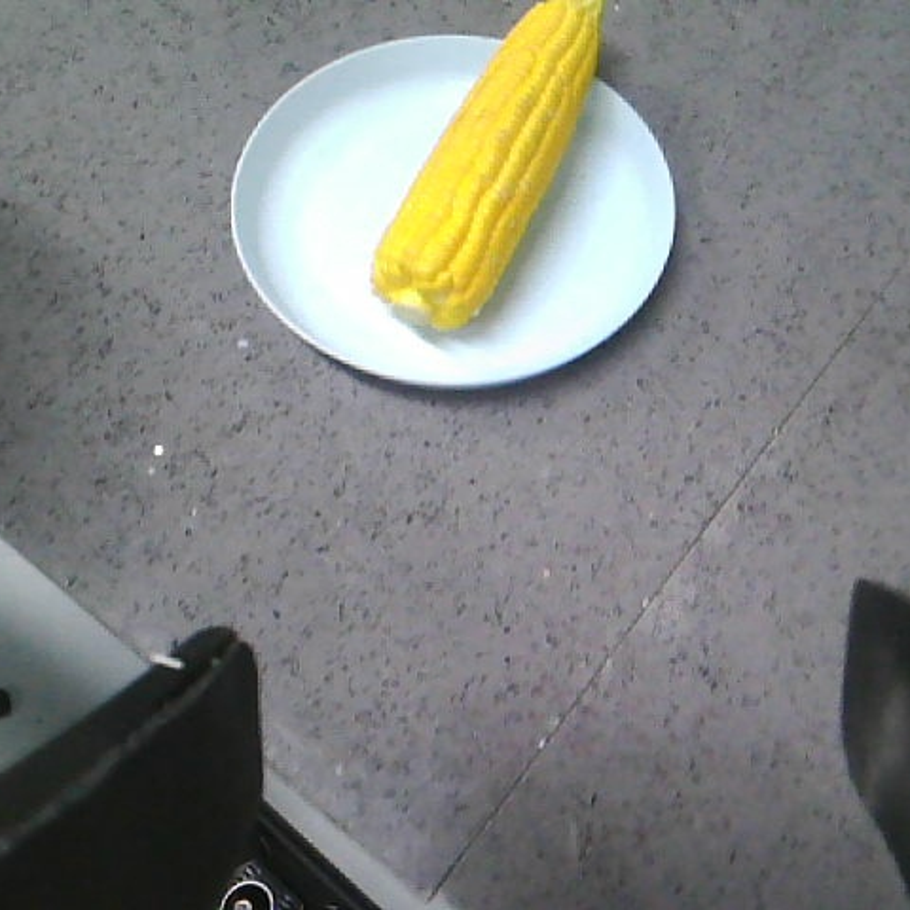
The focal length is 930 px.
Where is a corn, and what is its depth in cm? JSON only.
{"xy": [446, 247], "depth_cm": 34.2}
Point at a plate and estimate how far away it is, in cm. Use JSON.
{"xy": [328, 162], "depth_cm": 41.3}
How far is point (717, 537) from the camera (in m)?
0.35
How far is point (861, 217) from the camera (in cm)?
42.1
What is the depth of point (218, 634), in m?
0.11
